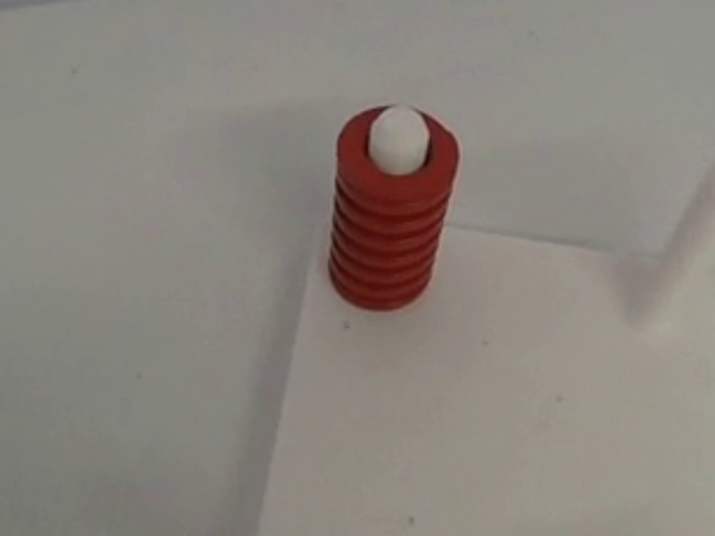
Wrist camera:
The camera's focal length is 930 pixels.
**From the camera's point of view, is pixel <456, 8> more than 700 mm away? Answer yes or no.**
No

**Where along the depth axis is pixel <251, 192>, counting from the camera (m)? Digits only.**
0.296

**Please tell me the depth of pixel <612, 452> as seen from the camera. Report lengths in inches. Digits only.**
9.4

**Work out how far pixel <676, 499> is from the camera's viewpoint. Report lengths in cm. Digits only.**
23.1

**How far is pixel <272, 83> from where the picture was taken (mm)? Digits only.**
322

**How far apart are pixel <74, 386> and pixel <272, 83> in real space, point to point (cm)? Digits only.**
12.7

